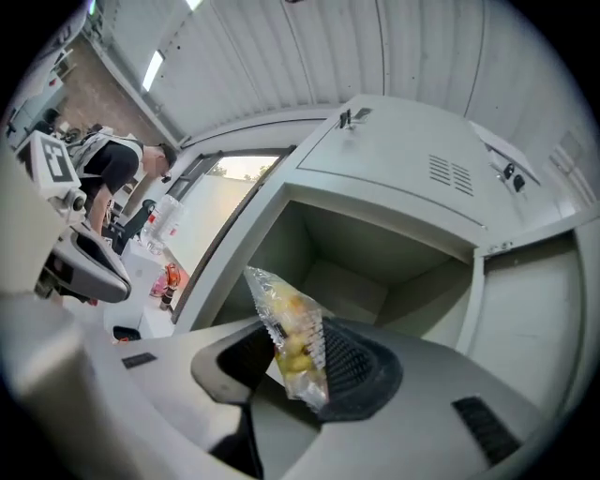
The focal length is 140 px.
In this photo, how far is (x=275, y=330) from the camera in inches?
3.25

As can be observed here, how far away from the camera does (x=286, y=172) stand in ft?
0.621

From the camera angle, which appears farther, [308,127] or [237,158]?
[237,158]

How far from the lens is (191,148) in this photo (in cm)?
248.1

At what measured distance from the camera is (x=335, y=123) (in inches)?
8.95

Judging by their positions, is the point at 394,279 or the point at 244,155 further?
the point at 244,155

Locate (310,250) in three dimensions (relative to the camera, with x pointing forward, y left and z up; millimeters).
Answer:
(441, -34, -22)

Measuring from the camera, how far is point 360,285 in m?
0.460

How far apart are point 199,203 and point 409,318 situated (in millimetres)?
2283

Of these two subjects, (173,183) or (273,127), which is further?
(173,183)

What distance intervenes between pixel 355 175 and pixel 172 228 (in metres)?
1.347

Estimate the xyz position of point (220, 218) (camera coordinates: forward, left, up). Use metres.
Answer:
(1.364, 0.830, 0.261)

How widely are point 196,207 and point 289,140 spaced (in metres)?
1.499

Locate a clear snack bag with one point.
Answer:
(291, 338)

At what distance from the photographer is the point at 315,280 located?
512 millimetres

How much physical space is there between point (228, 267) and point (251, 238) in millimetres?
45

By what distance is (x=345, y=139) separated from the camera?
193 mm

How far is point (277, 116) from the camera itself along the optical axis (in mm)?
1293
